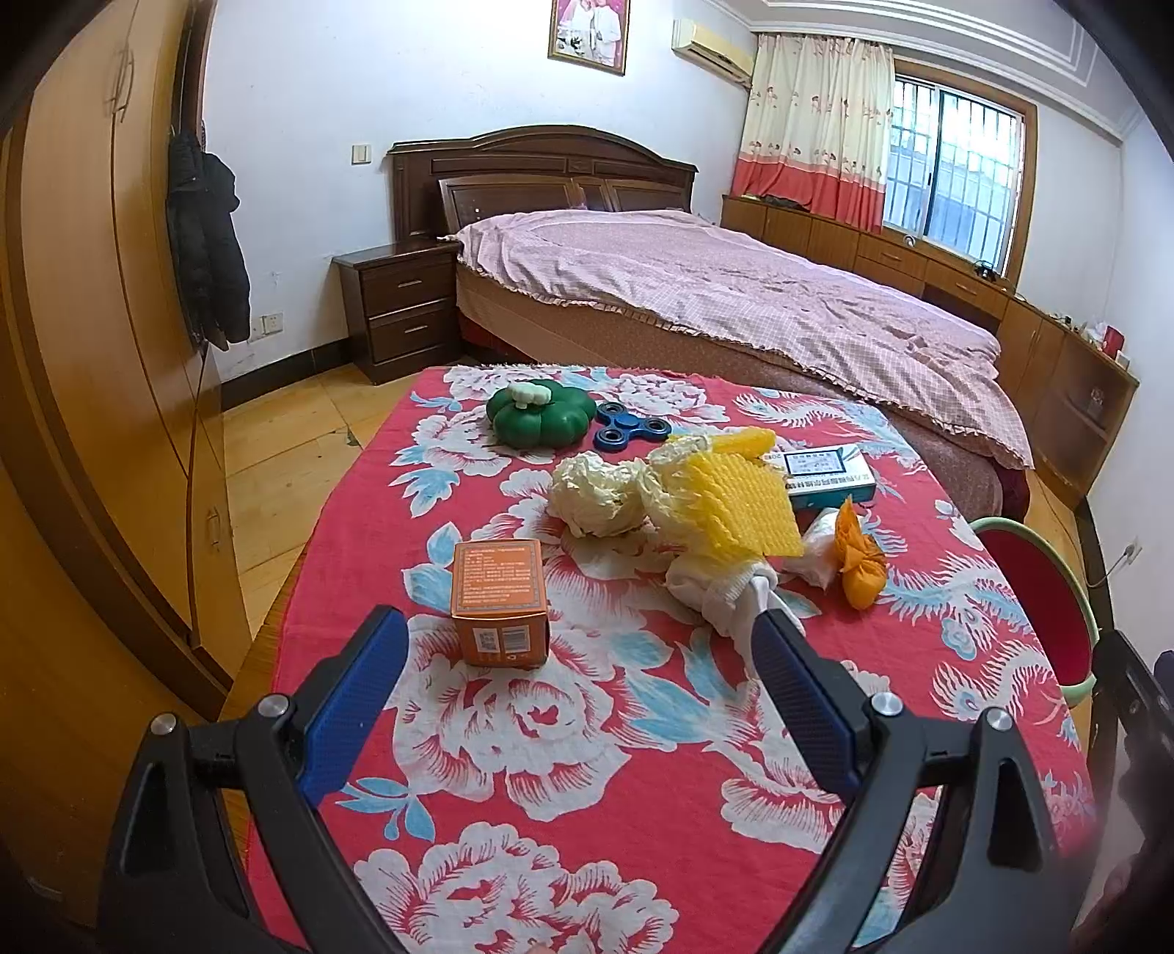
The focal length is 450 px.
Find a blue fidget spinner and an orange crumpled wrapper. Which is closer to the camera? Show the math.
Blue fidget spinner: at (632, 430), depth ≈ 38.7 cm
Orange crumpled wrapper: at (861, 562), depth ≈ 24.6 cm
Depths: 24.6 < 38.7
Closer to the camera: orange crumpled wrapper
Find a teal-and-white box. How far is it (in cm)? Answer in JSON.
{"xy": [826, 478], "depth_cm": 30.1}
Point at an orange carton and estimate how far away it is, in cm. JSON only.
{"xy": [501, 599], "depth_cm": 19.8}
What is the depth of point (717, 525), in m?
0.212
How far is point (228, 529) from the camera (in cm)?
91.9
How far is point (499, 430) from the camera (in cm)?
36.3
